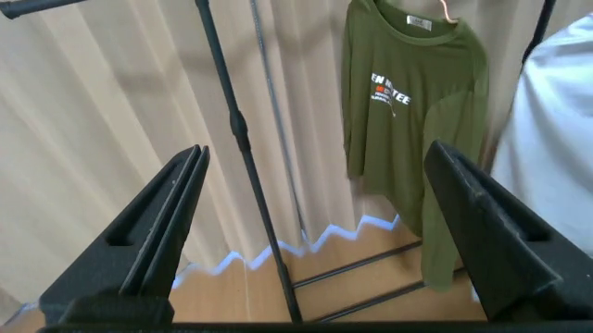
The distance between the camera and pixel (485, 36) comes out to eighty-nine centimetres.
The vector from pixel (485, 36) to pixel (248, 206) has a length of ninety-five centimetres.
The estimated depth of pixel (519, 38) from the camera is ninety centimetres.
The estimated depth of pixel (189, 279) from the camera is one hundred twenty-eight centimetres.
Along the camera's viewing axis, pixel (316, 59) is eighty-two centimetres out.
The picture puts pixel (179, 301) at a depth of one hundred twenty-one centimetres.
